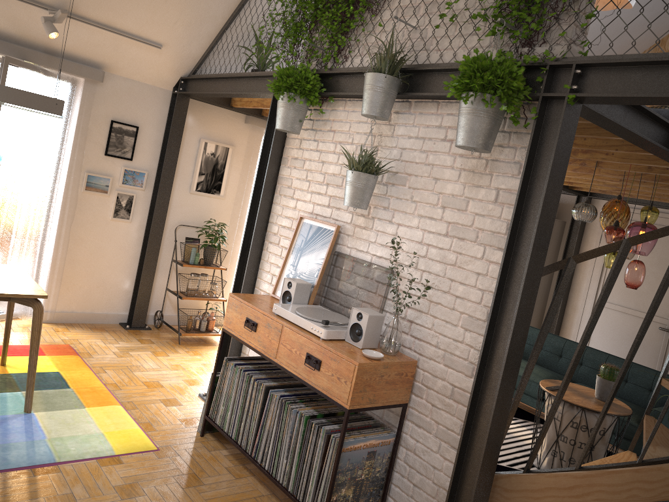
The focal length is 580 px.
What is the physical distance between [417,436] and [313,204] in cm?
164

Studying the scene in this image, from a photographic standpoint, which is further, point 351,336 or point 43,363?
point 43,363

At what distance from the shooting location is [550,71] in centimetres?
261

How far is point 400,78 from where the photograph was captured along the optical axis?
323 centimetres

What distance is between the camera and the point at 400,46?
10.5ft

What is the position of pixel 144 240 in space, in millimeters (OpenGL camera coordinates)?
(-1893, -137, -5754)

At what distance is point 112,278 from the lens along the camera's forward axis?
223 inches

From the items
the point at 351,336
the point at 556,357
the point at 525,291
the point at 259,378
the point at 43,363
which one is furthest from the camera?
the point at 556,357

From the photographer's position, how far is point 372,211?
3.48m

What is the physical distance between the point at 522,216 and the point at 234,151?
4.13m

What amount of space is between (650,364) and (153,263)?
5560 mm

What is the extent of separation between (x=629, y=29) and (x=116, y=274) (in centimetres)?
619

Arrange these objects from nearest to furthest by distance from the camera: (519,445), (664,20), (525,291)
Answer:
(525,291), (519,445), (664,20)

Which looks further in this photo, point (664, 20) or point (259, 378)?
point (664, 20)

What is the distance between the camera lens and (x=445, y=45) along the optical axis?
10.5ft

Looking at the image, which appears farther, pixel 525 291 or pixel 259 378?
pixel 259 378

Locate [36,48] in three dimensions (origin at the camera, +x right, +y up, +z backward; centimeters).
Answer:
(-252, 150, -489)

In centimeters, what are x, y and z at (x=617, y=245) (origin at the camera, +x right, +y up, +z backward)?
(124, -8, -254)

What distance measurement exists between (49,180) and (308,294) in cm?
293

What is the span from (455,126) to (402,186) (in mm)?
462

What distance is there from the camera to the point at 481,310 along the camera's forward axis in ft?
9.22

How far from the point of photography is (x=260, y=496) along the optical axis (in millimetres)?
3209

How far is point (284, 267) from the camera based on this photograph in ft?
12.8
